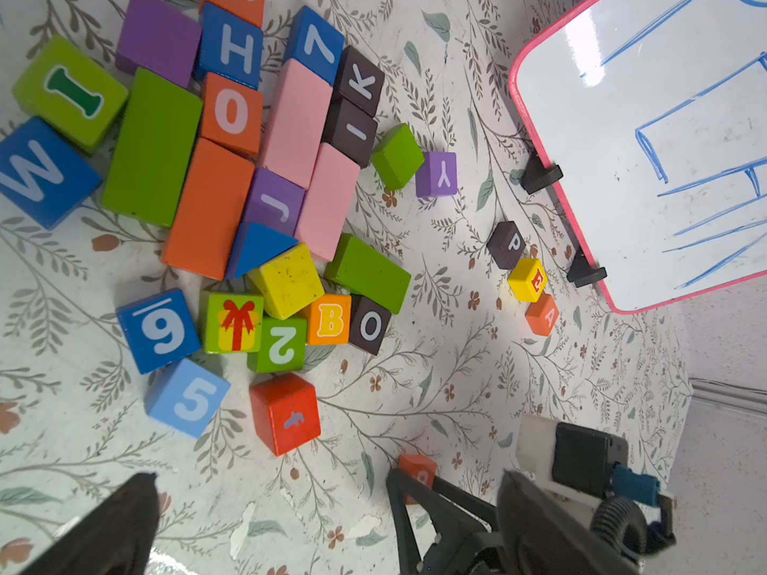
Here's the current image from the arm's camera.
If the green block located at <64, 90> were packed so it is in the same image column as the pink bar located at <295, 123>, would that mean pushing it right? yes
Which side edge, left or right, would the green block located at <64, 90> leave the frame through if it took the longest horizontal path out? right
